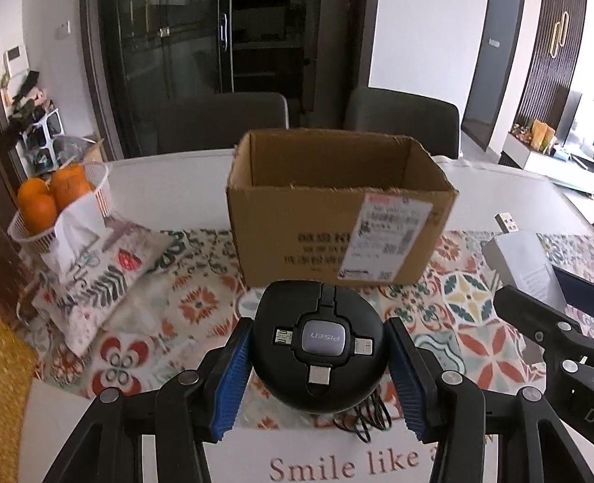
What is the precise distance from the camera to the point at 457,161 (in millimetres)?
661

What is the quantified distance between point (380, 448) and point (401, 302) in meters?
0.190

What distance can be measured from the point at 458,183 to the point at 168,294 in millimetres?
626

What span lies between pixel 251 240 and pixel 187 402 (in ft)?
0.791

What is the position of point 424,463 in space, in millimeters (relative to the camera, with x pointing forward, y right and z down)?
(201, 124, 225)

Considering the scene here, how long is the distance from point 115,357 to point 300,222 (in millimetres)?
286

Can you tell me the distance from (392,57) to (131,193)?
1327mm

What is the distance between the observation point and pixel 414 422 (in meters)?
0.066

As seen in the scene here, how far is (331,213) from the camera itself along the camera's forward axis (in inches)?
10.88

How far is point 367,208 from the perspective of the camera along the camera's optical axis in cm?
27.2

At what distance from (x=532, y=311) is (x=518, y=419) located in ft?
0.236

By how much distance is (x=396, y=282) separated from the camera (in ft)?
1.182

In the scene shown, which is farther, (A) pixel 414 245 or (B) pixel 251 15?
(B) pixel 251 15

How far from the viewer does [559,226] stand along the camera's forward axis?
0.480 m

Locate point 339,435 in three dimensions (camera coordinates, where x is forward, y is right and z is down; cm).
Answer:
(23.3, 3.9, 19.3)

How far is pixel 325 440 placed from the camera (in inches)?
9.07

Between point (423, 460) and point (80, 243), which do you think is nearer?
point (423, 460)

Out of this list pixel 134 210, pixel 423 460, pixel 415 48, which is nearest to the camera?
pixel 423 460

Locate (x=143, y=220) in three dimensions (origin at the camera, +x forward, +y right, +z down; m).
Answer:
(0.474, -0.286, -0.040)

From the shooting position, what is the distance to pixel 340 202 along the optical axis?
0.874 ft

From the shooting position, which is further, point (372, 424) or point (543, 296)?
point (372, 424)

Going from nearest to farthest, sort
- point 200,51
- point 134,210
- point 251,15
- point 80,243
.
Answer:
point 80,243 → point 134,210 → point 200,51 → point 251,15

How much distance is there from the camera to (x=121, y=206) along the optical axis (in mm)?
510
